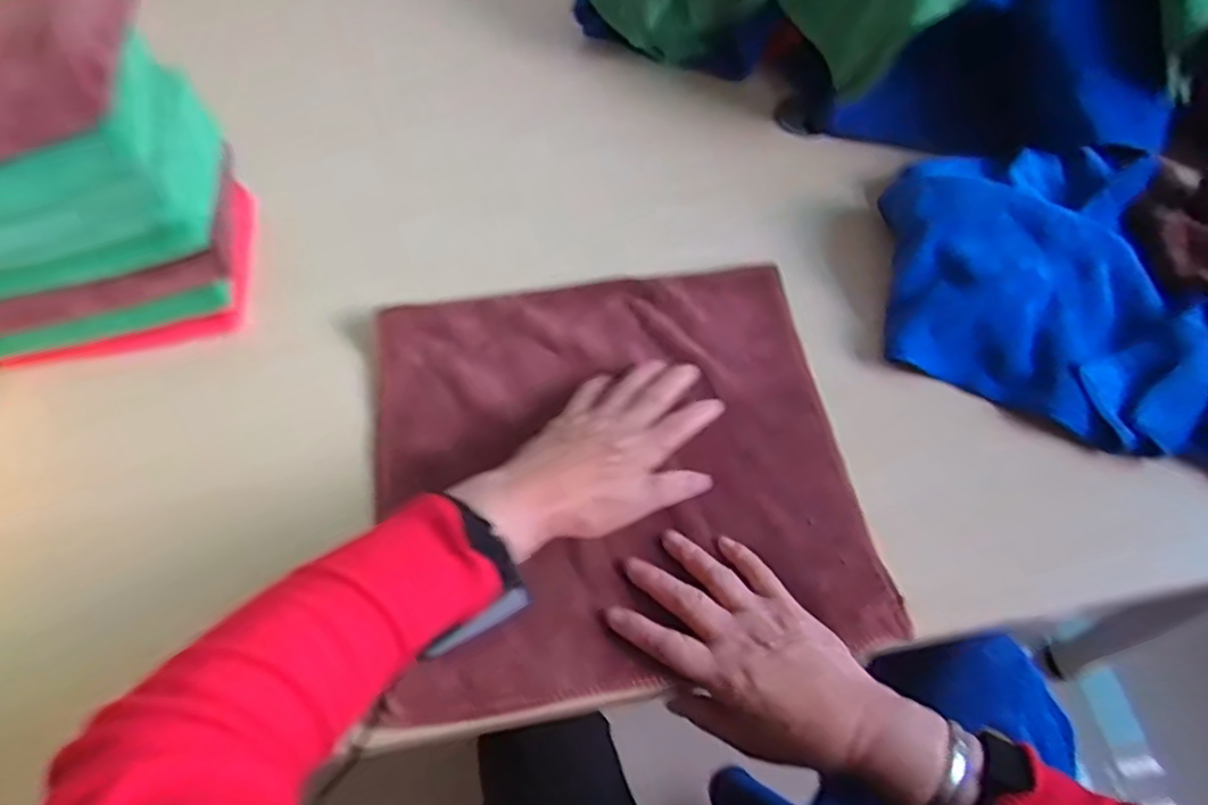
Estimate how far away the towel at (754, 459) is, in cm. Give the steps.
Endpoints: (374, 500), (858, 500)
Physical size ~ 34.1 cm
Size in pixels = 858 - 374 = 484 px
Focal length ~ 750 px
Depth = focal length * physical size / size in pixels = 750 * 34.1 / 484 = 52.8 cm
